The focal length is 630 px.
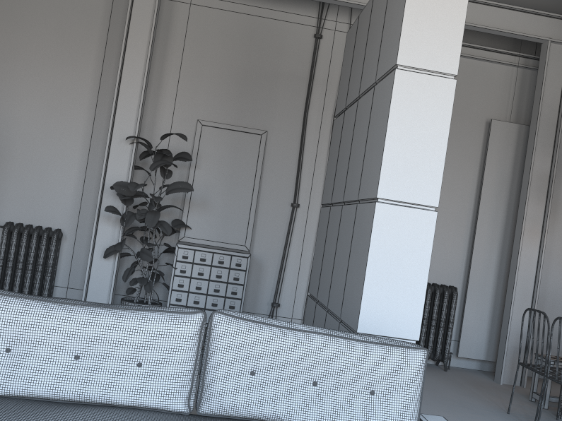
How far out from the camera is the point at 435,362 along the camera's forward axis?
24.7ft

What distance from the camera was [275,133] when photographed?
7370mm

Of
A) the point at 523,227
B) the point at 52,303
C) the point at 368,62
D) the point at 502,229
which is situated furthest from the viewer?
the point at 502,229

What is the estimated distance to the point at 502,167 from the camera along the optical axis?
24.5 ft

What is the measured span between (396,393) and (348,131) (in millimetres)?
2672

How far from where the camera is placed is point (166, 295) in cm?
722

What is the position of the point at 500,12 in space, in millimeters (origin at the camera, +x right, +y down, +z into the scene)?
(2451, -2211, 6994)

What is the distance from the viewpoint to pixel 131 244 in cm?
719

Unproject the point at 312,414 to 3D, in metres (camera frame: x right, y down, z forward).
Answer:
(0.13, 0.88, 2.71)

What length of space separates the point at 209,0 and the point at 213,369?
5.59m

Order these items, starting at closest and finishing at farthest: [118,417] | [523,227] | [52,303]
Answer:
[118,417]
[52,303]
[523,227]

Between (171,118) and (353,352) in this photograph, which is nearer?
(353,352)

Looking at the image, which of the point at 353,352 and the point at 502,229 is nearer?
the point at 353,352

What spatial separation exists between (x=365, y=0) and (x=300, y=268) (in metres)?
3.11

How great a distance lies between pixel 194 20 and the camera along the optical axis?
7.29 meters

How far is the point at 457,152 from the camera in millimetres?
7588

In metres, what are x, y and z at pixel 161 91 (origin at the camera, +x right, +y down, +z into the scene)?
(-1.38, -1.38, 7.24)

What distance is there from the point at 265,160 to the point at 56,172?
238cm

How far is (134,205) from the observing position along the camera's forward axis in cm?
720

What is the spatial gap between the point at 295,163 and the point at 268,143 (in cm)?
40

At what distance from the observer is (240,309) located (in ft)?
21.8

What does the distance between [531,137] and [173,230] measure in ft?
13.5

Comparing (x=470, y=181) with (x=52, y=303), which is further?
(x=470, y=181)
